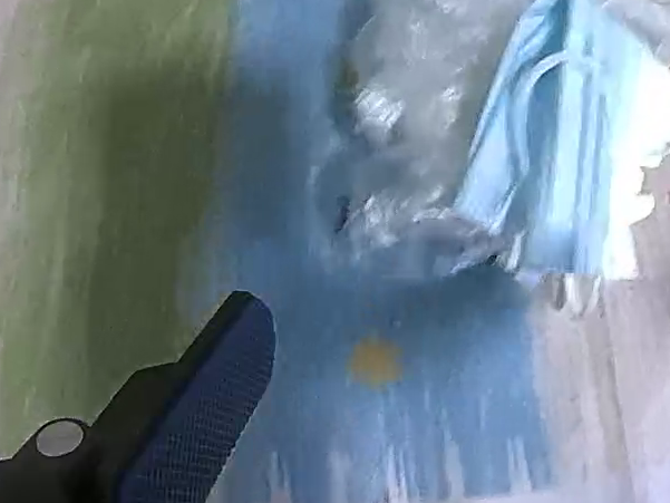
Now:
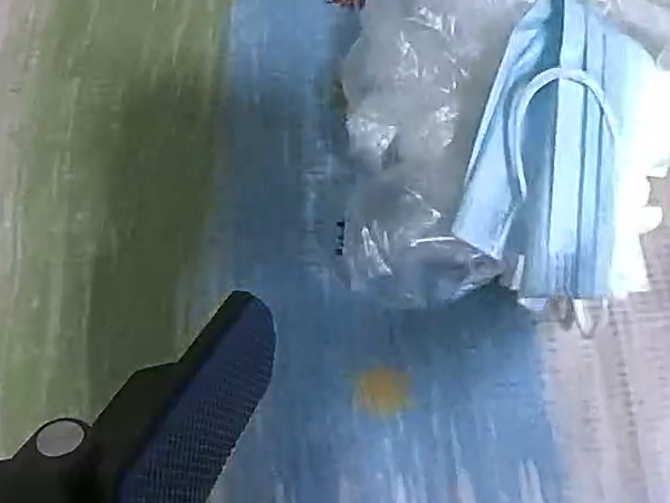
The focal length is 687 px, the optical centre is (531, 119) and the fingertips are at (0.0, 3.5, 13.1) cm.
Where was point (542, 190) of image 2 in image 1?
[542, 170]
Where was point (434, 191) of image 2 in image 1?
[437, 168]
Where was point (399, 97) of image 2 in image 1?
[407, 76]
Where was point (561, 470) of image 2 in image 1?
[548, 447]
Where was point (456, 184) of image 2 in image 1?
[459, 162]
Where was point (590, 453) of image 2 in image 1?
[576, 432]
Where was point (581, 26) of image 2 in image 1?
[586, 14]
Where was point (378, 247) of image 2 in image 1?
[380, 221]
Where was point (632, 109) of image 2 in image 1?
[630, 99]
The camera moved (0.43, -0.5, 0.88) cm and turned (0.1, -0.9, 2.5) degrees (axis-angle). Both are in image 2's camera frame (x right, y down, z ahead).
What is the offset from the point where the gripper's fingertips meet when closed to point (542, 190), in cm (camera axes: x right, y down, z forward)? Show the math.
In image 1: (542, 170)
Lens distortion: small
With the camera's turn undone = (542, 170) rotated by (-0.1, 0.9, -2.5) degrees = (555, 170)
Parallax in y = 170 - 190 = -20 px
Pixels from centre = 170 - 119 = 51 px
Depth = (focal length * move down - pixels from centre * move ahead) / parallax = (687 * (-0.5) - 51 * 0.88) / (-20) = (-343.5 - 44.88) / (-20) = -388.38 / (-20) = 19.4 cm
Right of the camera = (x - centre x) * depth / focal length = (542 - 531) * 19.4 / 687 = 0.3 cm
Down from the camera = (y - centre y) * depth / focal length = (190 - 119) * 19.4 / 687 = 2.0 cm
Offset = (right, down, depth) - fingertips = (0.3, 2.0, 19.4) - (0.0, 3.5, 13.1) = (0.3, -1.5, 6.3) cm
If I closed now, would that point be between the fingertips? no
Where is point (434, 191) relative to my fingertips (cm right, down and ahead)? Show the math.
In image 1: (437, 168)
Lens distortion: too large to triangulate
Depth: about 21.3 cm
Right of the camera = (x - centre x) * depth / focal length = (434 - 531) * 21.3 / 687 = -3.0 cm
Down from the camera = (y - centre y) * depth / focal length = (191 - 119) * 21.3 / 687 = 2.2 cm
Offset = (right, down, depth) - fingertips = (-3.0, 2.2, 21.3) - (0.0, 3.5, 13.1) = (-3.0, -1.3, 8.2) cm
If I closed now, would that point be between the fingertips? no
